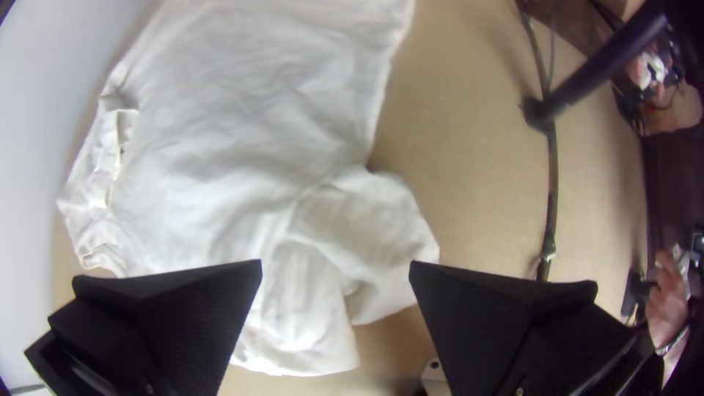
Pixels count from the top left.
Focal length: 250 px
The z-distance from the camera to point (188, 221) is 227 mm.
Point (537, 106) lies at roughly 215 mm from the camera.
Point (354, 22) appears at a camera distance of 252 mm.
